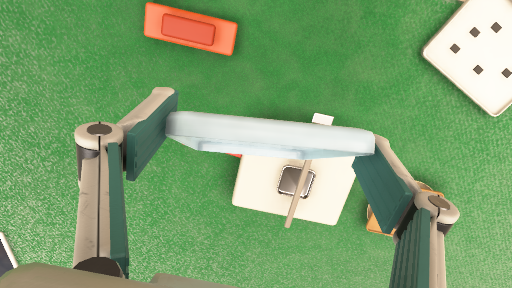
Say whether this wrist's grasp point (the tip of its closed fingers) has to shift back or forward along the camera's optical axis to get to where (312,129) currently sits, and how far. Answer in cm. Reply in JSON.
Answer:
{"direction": "back", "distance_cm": 2.0}

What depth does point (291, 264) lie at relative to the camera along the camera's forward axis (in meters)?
0.670

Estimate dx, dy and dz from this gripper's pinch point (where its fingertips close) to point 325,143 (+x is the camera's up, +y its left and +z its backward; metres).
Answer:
(-0.003, -0.028, 0.020)

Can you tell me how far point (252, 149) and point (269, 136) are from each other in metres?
0.158

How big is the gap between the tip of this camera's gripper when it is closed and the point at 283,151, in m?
0.140

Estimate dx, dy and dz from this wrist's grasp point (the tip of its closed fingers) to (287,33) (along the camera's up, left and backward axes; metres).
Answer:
(0.171, -0.042, -0.308)

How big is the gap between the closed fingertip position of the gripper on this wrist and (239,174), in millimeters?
363

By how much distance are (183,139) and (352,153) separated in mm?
109

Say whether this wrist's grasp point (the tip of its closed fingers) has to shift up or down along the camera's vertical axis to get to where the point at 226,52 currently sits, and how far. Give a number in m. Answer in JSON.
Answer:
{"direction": "up", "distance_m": 0.140}

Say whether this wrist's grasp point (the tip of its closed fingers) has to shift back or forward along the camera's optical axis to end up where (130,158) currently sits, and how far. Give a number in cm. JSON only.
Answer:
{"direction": "back", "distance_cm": 4.5}

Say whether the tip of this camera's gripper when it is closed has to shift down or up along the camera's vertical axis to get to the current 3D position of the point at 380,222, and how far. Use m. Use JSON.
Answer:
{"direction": "down", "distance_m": 0.040}

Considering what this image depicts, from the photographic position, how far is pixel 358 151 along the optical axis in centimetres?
15.4

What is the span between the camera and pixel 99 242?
76 millimetres

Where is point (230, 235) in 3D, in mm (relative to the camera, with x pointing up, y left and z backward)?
(-193, 54, -643)

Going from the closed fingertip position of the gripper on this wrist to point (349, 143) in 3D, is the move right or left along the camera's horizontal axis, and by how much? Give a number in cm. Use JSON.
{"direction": "right", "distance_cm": 4.0}

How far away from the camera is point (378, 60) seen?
0.492 meters

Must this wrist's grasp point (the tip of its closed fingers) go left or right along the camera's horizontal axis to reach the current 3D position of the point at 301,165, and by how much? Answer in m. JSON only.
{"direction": "right", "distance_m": 0.070}

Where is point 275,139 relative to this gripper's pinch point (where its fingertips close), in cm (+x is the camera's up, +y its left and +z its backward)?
(-0.1, -0.2, 2.2)

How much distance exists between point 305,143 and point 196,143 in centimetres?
15.4

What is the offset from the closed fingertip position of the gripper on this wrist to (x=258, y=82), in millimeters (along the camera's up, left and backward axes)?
(100, 3, -340)
